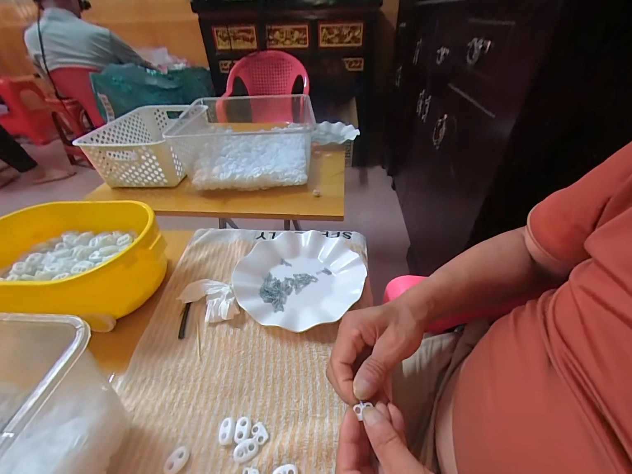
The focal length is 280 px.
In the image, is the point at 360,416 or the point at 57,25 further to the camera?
the point at 57,25

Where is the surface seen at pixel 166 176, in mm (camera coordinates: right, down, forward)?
(-340, -137, 631)

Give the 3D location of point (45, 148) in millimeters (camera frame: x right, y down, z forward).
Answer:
(-1746, -568, 1784)

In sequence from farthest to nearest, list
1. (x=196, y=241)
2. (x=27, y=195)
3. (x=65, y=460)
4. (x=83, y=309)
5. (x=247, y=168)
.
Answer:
(x=27, y=195), (x=247, y=168), (x=196, y=241), (x=83, y=309), (x=65, y=460)

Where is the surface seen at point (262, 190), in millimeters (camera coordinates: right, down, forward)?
(-121, -104, 625)

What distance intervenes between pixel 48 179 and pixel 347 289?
2.269m

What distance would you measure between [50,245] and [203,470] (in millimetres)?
393

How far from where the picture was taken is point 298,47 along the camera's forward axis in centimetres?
147.2

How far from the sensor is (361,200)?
1.468 metres

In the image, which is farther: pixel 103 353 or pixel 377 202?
pixel 377 202

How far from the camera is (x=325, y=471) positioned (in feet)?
0.809

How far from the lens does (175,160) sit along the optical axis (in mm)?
630

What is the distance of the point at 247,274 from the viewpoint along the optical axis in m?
0.411

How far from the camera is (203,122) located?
0.746 m

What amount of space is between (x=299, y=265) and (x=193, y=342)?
0.587 feet

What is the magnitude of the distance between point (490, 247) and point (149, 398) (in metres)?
0.452

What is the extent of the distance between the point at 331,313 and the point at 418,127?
90.8 centimetres

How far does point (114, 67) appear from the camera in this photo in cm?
119.7

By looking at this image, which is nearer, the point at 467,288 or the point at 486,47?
the point at 467,288

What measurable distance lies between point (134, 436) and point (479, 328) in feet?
1.389

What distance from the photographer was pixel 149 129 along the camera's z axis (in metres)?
0.822

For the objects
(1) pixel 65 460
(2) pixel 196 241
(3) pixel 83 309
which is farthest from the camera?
(2) pixel 196 241

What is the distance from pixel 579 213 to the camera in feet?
0.853
